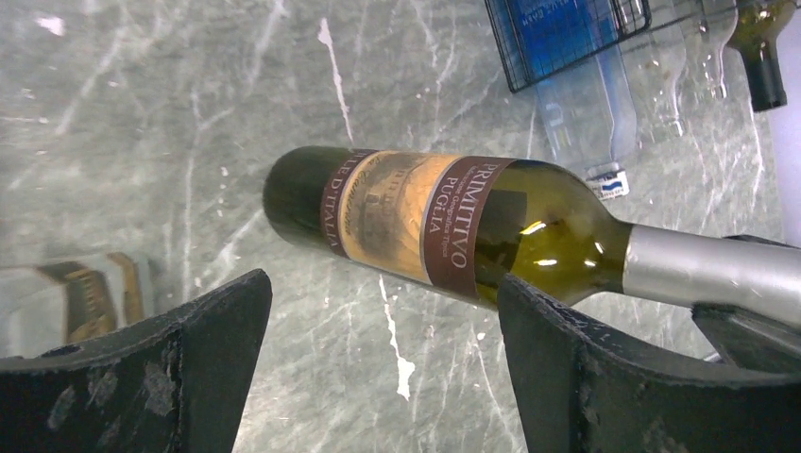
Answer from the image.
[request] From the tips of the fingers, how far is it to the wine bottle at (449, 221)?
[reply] 4.4 cm
